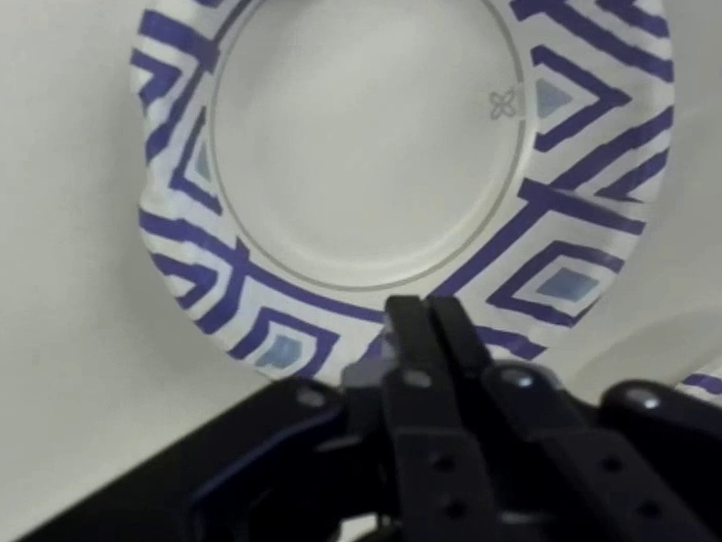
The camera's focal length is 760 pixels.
<question>How far does the point at (222, 341) lie from the point of view of this shot?</question>
<answer>In this image, the depth of the point at (222, 341) is roughly 19.5 cm.</answer>
<question>Locate a shallow round white paper bowl and estimate the distance from the camera (centimetres). Answer "NOT_FOUND" if you can't see it.</question>
<answer>(373, 119), 22.7 cm</answer>
<question>Tell me the distance between the camera and the point at (447, 525).</question>
<answer>The distance from the camera to the point at (447, 525) is 8.6 cm.</answer>
